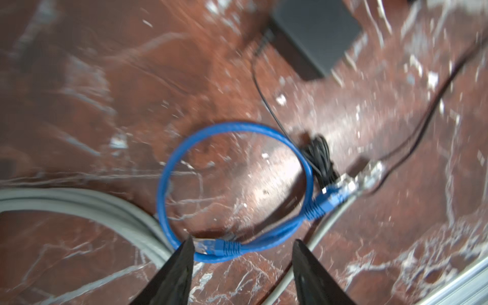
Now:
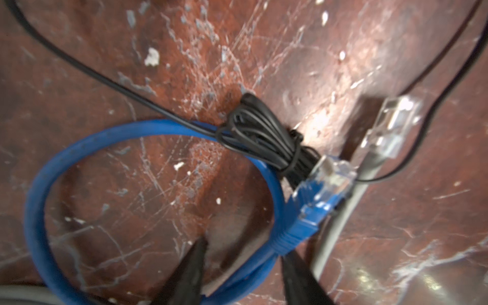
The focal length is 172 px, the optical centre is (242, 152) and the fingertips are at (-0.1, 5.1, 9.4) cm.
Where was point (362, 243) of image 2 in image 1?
[337, 239]
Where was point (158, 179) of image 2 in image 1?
[249, 158]
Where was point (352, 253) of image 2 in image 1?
[330, 244]
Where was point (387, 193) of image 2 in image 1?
[358, 211]
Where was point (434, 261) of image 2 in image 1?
[369, 265]
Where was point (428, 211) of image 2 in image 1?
[374, 230]
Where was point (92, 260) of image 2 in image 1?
[177, 196]
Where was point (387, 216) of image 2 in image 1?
[354, 225]
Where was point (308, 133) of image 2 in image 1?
[335, 164]
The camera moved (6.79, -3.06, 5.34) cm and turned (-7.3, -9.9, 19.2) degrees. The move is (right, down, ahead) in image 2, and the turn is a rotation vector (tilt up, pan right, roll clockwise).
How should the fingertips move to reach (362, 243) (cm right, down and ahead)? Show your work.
In image 1: (337, 239)
Lens distortion: small
Without the rotation = (337, 239) rotated by (7.3, 9.9, -19.2) degrees = (397, 179)
Shift in y = 179 - 243 = -64 px
Pixels from centre = 179 - 152 = 27 px
Depth = (focal length * move down - pixels from centre * move ahead) / shift = (172 * (-3.06) - 27 * 5.34) / (-64) = (-526.32 - 144.18) / (-64) = -670.5 / (-64) = 10.5 cm
Right of the camera ≈ 7.3 cm
Down from the camera ≈ 5.2 cm
From the fingertips = (right, down, depth) - fingertips = (7.3, 5.2, 10.5) - (-0.1, 5.1, 9.4) = (7.4, 0.1, 1.1) cm
Is that point where the fingertips would close? no
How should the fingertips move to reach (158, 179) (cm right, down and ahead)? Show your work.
In image 1: (249, 158)
Lens distortion: small
Without the rotation = (249, 158) rotated by (7.3, 9.9, -19.2) degrees = (277, 129)
Shift in x = 277 - 158 = 119 px
Pixels from centre = 277 - 242 = 35 px
Depth = (focal length * move right - pixels from centre * move ahead) / shift = (172 * 6.79 - 35 * 5.34) / 119 = (1167.88 - 186.9) / 119 = 980.98 / 119 = 8.2 cm
Right of the camera = (x - centre x) * depth / focal length = (158 - 242) * 8.2 / 172 = -4.0 cm
Down from the camera = (y - centre y) * depth / focal length = (179 - 152) * 8.2 / 172 = 1.3 cm
From the fingertips = (right, down, depth) - fingertips = (-4.0, 1.3, 8.2) - (-0.1, 5.1, 9.4) = (-3.9, -3.8, -1.2) cm
Is that point where the fingertips would close? no
